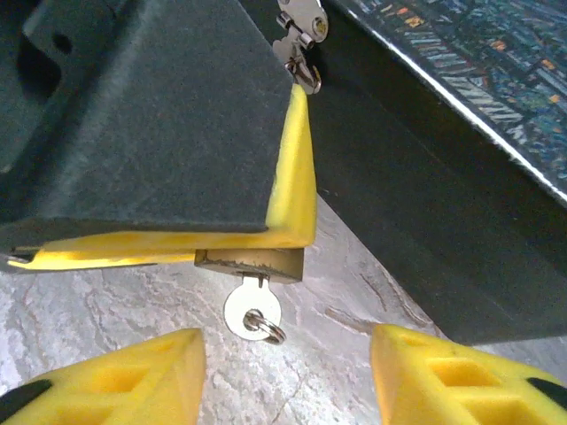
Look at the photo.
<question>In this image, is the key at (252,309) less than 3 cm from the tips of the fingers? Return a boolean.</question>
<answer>True</answer>
